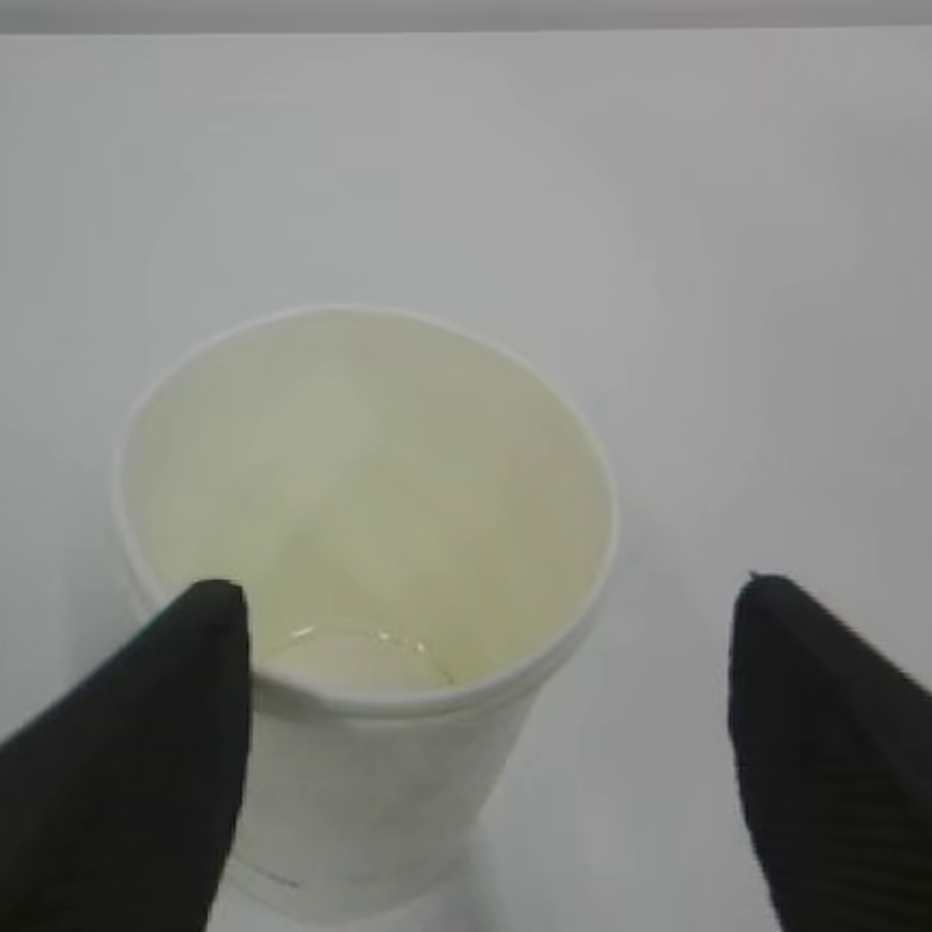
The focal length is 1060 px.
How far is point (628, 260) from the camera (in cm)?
34.7
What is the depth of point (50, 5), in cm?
43.9
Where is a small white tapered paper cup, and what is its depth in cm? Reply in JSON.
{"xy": [364, 597], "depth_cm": 21.1}
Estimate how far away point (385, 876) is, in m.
0.166
